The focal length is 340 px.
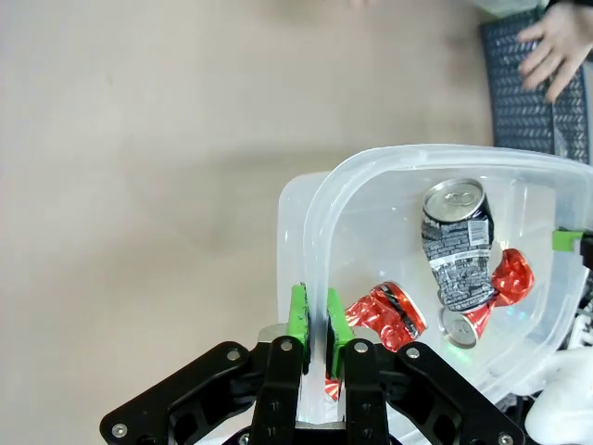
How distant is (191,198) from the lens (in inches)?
12.45

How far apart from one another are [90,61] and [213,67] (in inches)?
4.91

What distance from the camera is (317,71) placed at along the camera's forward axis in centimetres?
34.7

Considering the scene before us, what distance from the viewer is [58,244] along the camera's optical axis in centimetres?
26.7

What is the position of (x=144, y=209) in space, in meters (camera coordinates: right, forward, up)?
(-0.146, 0.299, 0.017)

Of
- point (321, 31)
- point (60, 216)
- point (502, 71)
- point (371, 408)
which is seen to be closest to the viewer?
point (371, 408)

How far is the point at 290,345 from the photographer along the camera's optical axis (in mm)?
106

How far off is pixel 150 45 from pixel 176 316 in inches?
10.84

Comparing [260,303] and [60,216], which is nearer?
[60,216]

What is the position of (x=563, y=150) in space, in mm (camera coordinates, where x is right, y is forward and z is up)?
(384, 365, 110)

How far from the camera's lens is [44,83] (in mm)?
233

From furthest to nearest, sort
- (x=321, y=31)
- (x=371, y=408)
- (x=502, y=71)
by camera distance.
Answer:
(x=502, y=71) → (x=321, y=31) → (x=371, y=408)

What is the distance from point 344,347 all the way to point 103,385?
0.33m

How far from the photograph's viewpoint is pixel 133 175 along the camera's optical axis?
0.29 metres

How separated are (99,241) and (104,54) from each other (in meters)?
0.18

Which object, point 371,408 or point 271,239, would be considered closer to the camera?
point 371,408

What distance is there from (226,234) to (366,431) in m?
0.28

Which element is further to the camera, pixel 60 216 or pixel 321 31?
pixel 321 31

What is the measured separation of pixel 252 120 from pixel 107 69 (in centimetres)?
15.7

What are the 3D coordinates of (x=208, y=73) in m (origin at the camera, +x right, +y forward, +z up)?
(-0.086, 0.301, 0.152)

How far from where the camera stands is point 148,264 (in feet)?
1.01

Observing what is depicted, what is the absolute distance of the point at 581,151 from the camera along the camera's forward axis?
13.20 inches

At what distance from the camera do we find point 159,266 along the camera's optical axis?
0.31 m
